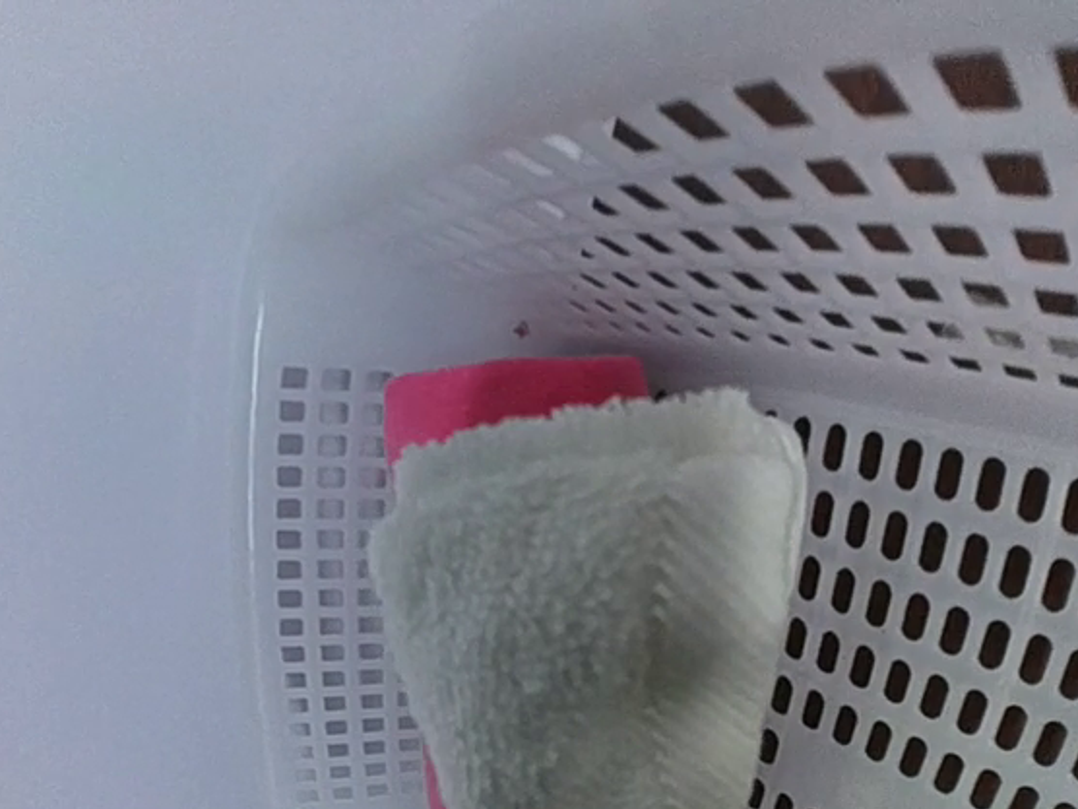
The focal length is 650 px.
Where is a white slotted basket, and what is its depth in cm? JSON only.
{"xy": [962, 660], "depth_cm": 11.7}
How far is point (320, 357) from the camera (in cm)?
18.8
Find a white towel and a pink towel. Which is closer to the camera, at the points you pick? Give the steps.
White towel: at (584, 567), depth ≈ 6.3 cm
Pink towel: at (429, 406), depth ≈ 14.6 cm
Compare the depths: 6.3 < 14.6
Closer to the camera: white towel
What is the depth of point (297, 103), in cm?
16.5
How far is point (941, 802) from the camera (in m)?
0.12
